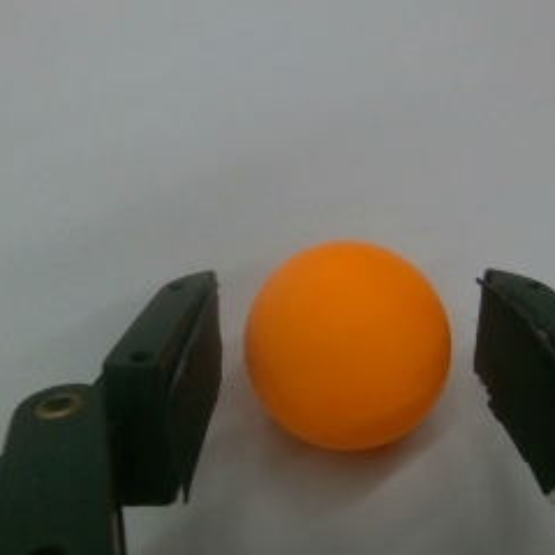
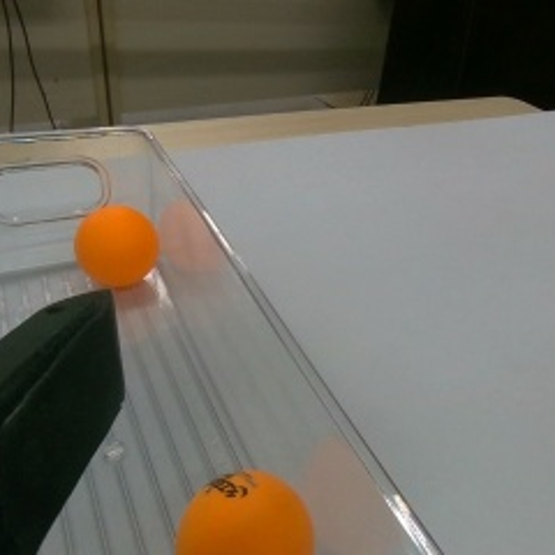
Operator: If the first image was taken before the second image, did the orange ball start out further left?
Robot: no
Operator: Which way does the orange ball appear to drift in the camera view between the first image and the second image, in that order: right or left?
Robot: left
